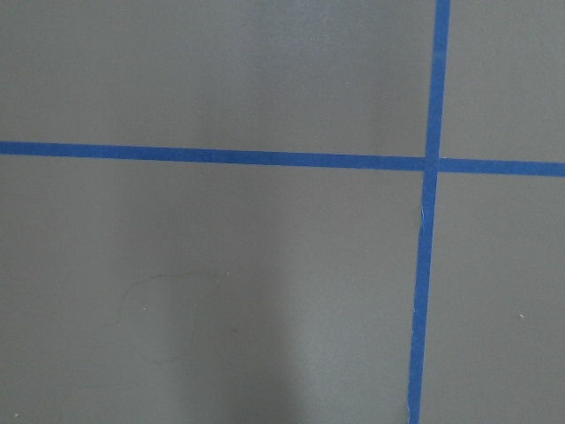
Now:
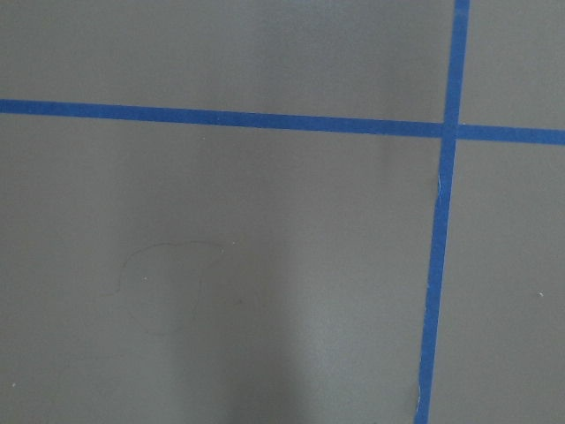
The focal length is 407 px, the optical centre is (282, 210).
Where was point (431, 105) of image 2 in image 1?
[413, 141]
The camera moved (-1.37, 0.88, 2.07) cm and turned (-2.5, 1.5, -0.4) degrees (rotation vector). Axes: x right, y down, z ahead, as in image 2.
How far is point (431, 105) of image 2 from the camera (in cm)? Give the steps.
Same point in image 1: (413, 141)
Lens distortion: small
Without the rotation = (413, 141) rotated by (2.5, -1.5, 0.4) degrees = (403, 124)
Shift in x = 403 - 431 = -28 px
Pixels from centre = 403 - 282 = 121 px
Depth = (focal length × move right - pixels from centre × move ahead) / shift = (407 × (-1.37) - 121 × 2.07) / (-28) = (-557.59 - 250.47) / (-28) = -808.06 / (-28) = 28.9 cm
